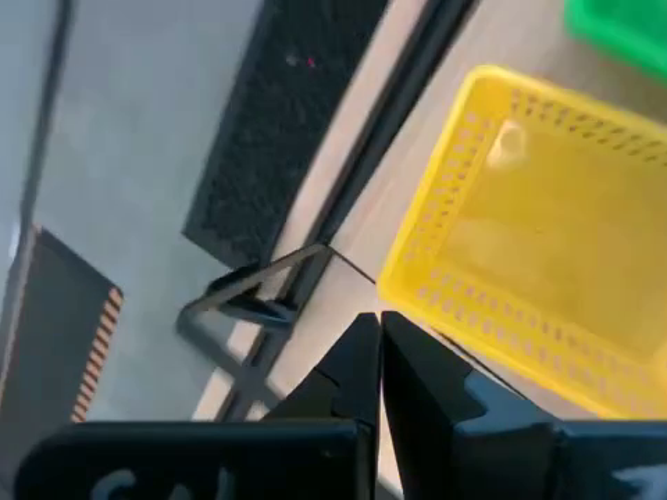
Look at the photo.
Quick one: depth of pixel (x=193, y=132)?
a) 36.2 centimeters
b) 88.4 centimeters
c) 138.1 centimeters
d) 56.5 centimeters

c

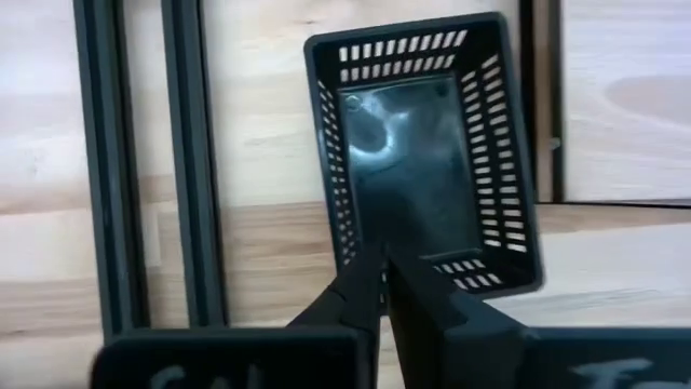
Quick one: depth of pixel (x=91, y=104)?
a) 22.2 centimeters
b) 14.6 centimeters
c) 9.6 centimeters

a

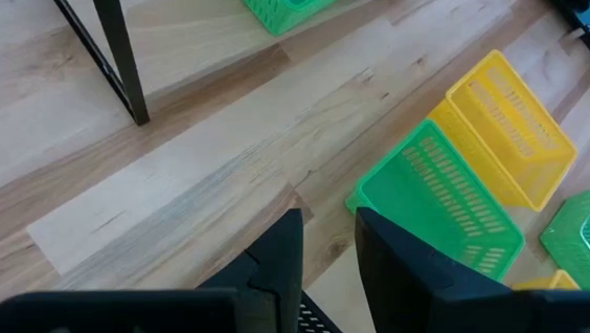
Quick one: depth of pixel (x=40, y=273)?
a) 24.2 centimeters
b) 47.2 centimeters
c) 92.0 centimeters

a

